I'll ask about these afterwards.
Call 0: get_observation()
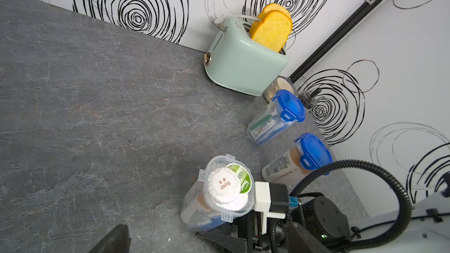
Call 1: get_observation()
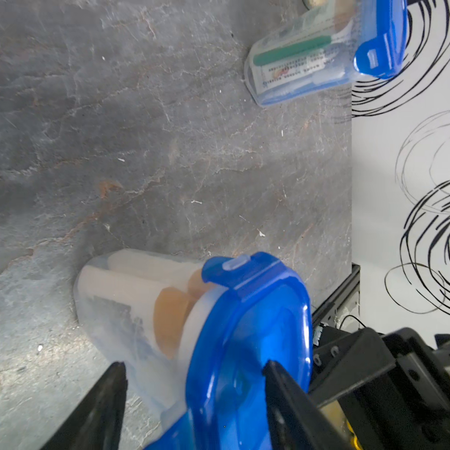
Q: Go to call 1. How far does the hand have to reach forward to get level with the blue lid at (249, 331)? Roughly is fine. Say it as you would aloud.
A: Five millimetres.
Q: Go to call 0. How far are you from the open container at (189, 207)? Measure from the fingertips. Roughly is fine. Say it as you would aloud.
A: Two hundred twenty-one millimetres.
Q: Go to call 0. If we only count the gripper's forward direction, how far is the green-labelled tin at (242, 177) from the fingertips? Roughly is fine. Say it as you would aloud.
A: One hundred forty millimetres.
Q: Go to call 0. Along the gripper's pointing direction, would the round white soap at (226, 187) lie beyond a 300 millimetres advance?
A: No.
